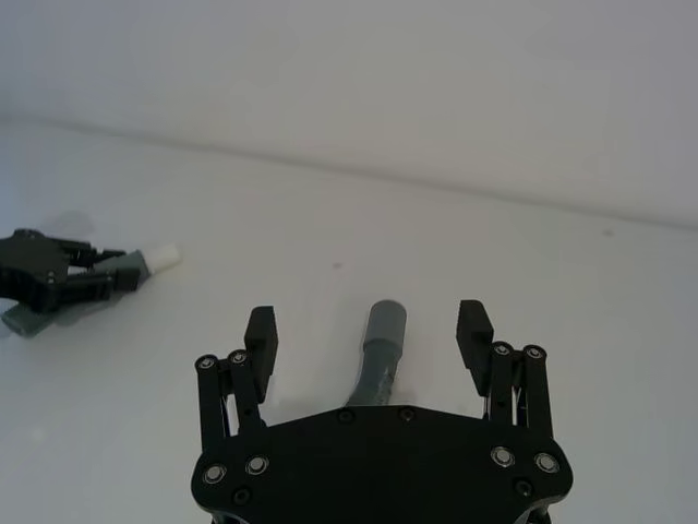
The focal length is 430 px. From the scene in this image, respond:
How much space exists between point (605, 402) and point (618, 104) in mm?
247

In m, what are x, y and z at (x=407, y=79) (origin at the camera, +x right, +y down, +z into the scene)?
(0.052, -0.170, 0.397)

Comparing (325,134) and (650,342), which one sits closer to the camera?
(650,342)

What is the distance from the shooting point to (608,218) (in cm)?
44.2

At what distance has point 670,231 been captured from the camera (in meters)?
0.432

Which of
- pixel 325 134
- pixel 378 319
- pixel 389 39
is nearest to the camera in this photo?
pixel 378 319

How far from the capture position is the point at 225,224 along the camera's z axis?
43.5cm

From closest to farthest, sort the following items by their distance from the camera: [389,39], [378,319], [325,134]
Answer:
[378,319], [389,39], [325,134]

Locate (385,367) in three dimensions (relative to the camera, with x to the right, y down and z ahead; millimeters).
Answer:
(22, 68, 275)

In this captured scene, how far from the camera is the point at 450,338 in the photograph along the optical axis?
0.331 m

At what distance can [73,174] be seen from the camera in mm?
495

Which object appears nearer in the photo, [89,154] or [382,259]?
[382,259]

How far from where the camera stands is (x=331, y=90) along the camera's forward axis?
424 millimetres

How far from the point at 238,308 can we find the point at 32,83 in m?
0.437

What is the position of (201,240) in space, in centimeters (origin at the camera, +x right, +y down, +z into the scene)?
(-14.6, -2.0, 41.6)

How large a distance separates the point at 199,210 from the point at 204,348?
18.5 cm

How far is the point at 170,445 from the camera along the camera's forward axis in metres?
0.264

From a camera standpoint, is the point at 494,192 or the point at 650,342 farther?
the point at 494,192

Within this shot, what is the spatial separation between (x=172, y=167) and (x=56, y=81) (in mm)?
179

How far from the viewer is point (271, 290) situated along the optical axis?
1.202 feet

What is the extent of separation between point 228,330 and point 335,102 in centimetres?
24.9

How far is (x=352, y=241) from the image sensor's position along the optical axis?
16.43 inches

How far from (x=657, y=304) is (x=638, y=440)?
14.5 centimetres
